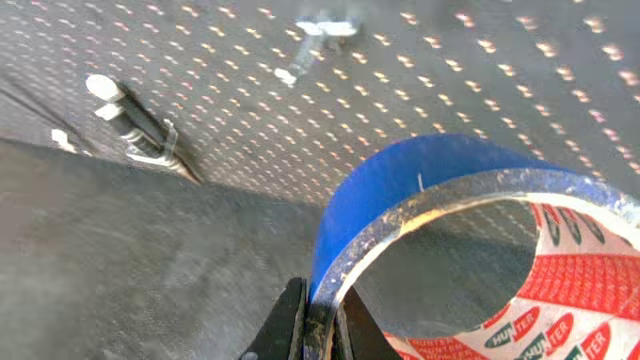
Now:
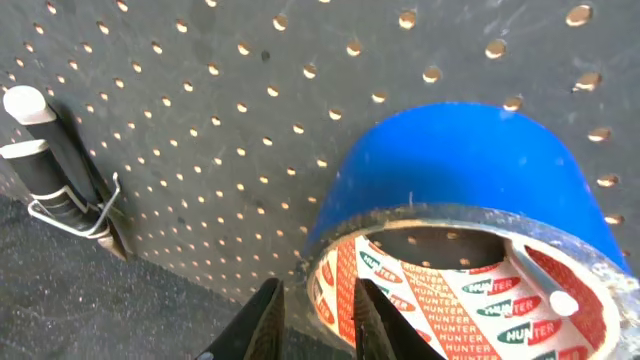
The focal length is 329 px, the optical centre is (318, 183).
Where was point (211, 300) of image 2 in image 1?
[263, 199]
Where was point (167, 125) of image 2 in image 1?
[179, 74]
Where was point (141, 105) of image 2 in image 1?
[161, 66]
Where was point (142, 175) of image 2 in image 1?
[183, 115]
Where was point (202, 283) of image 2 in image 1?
[254, 189]
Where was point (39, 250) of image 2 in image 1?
[150, 192]
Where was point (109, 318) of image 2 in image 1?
[202, 222]
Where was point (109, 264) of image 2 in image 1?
[193, 191]
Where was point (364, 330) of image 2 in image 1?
on the gripper
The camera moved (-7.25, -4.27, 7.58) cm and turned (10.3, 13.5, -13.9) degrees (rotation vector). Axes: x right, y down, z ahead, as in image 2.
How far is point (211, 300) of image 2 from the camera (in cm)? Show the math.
Same point in image 1: (263, 199)
Lens distortion: small
Corrected for the turn = (263, 199) rotated by (-10.3, -13.5, 13.9) degrees = (167, 237)
Shift in y = 237 - 300 = -63 px
Pixels from centre = 237 - 183 = 54 px
Depth = (focal length * move down - pixels from centre * move ahead) / shift = (329 * (-4.27) - 54 * 7.58) / (-63) = (-1404.83 - 409.32) / (-63) = -1814.15 / (-63) = 28.8 cm
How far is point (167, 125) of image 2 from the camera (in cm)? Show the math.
Same point in image 1: (179, 74)
Lens distortion: small
Corrected for the turn = (179, 74) rotated by (-10.3, -13.5, 13.9) degrees = (115, 85)
Shift in x = 115 - 167 = -52 px
Pixels from centre = 115 - 318 = -203 px
Depth = (focal length * move right - pixels from centre * move ahead) / shift = (329 * (-7.25) - (-203) * 7.58) / (-52) = (-2385.25 - (-1538.74)) / (-52) = -846.51 / (-52) = 16.3 cm
